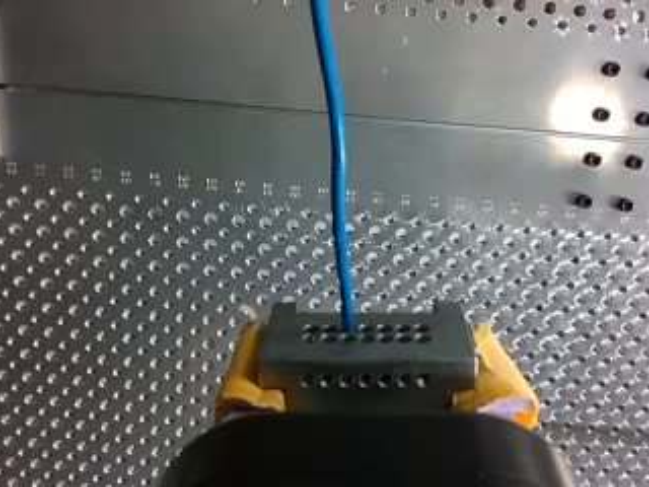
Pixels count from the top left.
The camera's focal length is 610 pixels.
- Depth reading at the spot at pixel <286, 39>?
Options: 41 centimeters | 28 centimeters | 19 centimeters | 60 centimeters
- 41 centimeters
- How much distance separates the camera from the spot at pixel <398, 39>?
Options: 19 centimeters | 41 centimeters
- 41 centimeters
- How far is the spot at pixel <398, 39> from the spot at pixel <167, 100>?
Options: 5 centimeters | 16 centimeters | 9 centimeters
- 16 centimeters
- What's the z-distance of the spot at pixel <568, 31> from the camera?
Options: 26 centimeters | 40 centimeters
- 40 centimeters
